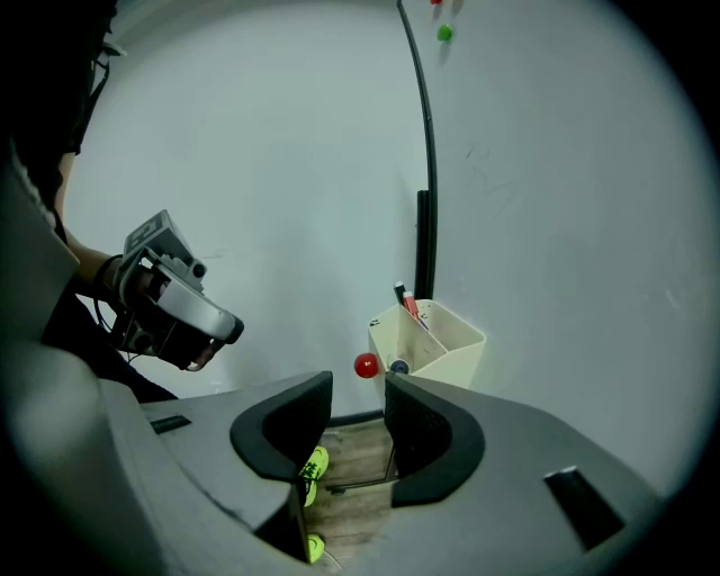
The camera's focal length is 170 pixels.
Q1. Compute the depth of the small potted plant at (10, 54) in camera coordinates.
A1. Not visible.

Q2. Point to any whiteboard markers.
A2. (410, 305)

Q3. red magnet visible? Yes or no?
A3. Yes.

